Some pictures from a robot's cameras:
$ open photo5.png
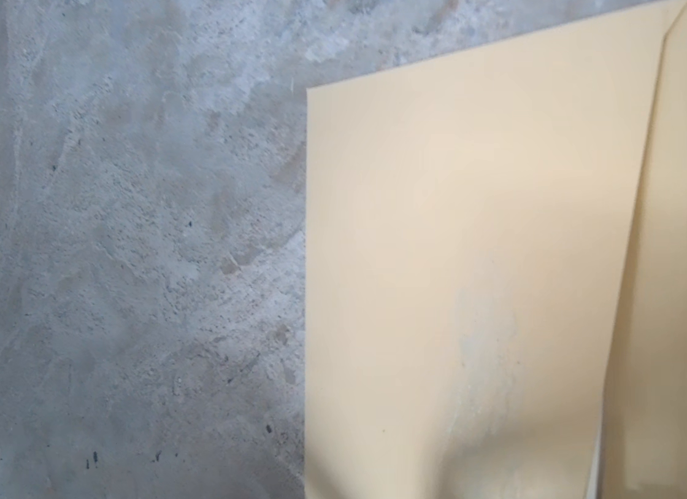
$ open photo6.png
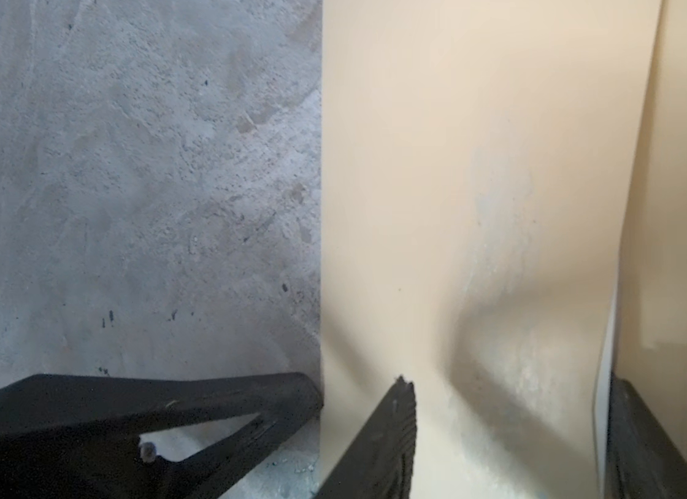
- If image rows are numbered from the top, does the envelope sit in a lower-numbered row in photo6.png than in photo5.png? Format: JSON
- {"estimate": "yes"}
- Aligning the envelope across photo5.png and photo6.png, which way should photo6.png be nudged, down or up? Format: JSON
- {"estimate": "down"}
